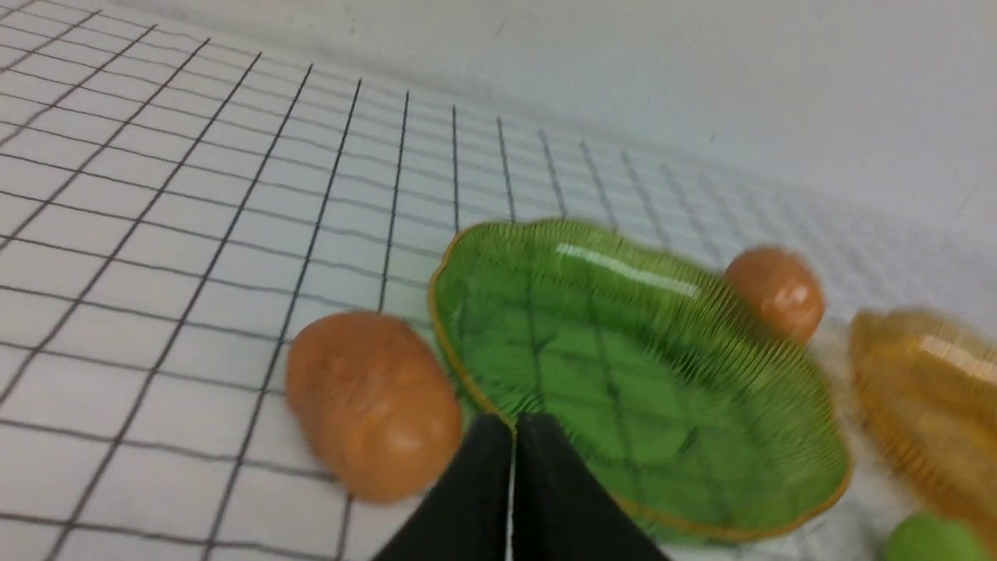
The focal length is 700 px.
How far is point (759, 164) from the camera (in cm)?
82.6
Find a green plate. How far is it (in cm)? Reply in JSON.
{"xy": [597, 333], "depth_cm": 46.2}
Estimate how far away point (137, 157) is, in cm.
46.3
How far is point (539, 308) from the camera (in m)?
0.463
